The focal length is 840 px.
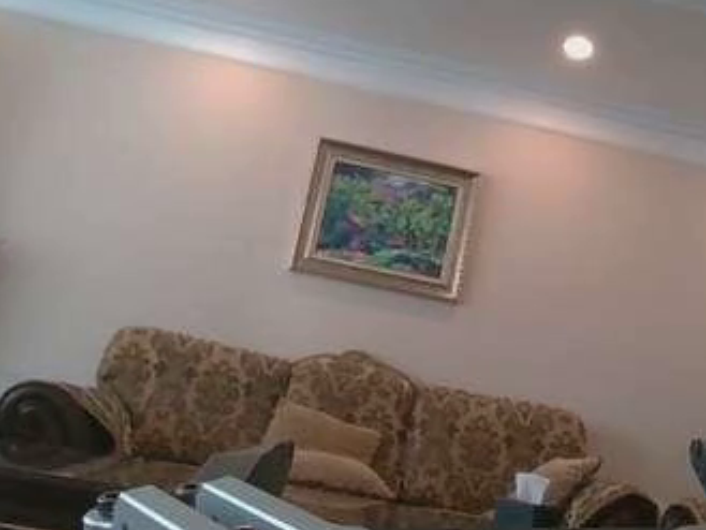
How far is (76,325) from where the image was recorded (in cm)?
379.1

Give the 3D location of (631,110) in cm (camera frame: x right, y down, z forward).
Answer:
(139.7, -77.4, 406.5)

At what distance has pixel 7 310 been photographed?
3.794 meters

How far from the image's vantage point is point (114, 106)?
400.6cm

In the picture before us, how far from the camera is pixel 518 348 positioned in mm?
3843

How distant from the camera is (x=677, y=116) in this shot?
4.045 metres

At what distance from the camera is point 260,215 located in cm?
392.8

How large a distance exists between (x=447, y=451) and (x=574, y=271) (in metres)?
1.122

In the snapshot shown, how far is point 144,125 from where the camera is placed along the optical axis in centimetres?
399.2

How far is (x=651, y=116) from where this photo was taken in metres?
4.062

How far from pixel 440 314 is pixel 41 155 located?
6.341 ft

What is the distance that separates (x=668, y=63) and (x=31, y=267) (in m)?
2.939

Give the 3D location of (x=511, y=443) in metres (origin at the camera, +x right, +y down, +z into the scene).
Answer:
(0.660, 0.738, 3.420)

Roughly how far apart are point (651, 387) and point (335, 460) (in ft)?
5.650

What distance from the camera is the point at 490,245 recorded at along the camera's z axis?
3.940 meters

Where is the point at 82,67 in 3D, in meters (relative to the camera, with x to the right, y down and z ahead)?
(-1.232, -0.913, 4.036)

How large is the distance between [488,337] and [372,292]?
574mm

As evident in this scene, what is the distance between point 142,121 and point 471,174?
1.538m
